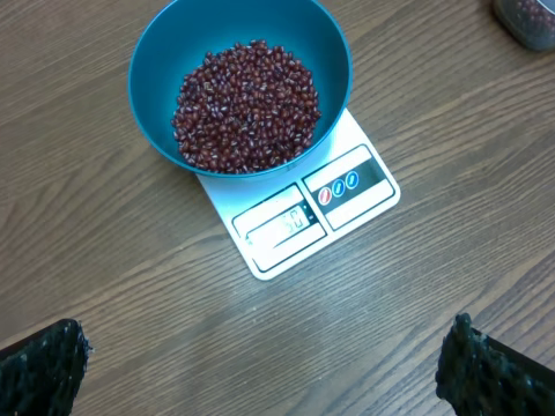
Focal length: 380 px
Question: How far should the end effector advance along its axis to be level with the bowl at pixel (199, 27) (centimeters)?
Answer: about 28.9 centimeters

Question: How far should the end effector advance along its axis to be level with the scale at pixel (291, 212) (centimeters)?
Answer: about 23.0 centimeters

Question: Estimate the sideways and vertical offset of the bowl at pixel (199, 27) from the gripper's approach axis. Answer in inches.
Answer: left 2.3 inches / up 2.8 inches

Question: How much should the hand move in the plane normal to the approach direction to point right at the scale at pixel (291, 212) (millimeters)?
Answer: right 21 millimeters / down 78 millimeters

